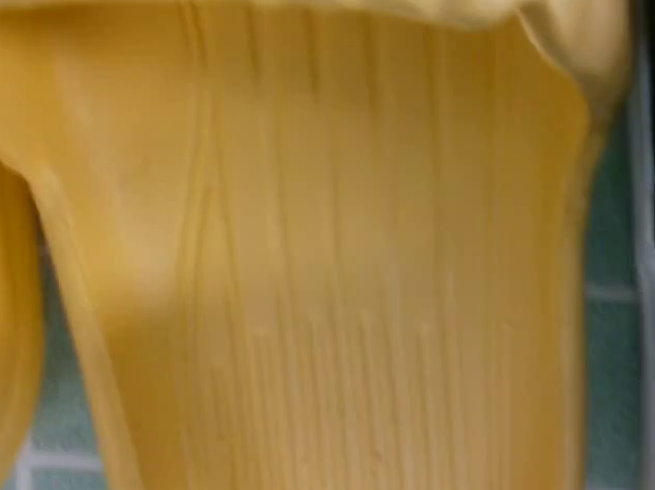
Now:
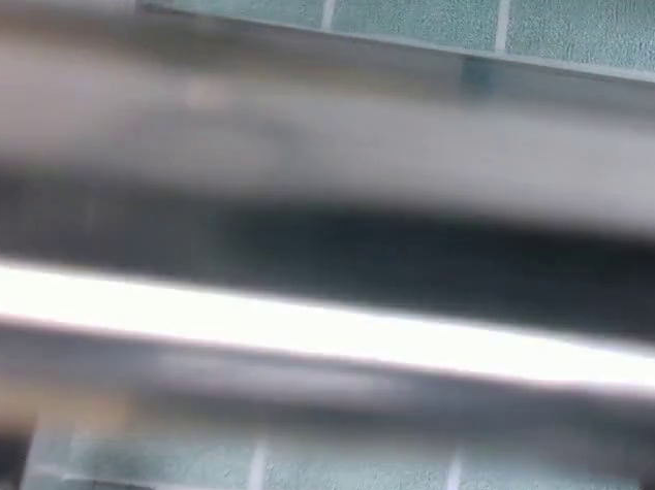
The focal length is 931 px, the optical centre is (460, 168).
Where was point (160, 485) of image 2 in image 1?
out of view
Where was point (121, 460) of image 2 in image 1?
out of view
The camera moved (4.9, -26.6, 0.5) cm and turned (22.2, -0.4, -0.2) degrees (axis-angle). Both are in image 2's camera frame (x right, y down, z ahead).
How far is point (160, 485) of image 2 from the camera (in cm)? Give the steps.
Match in image 1: out of view, so can't triangulate
Depth ≈ 22.2 cm
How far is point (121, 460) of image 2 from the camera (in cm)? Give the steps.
Match in image 1: out of view, so can't triangulate
Depth ≈ 22.3 cm
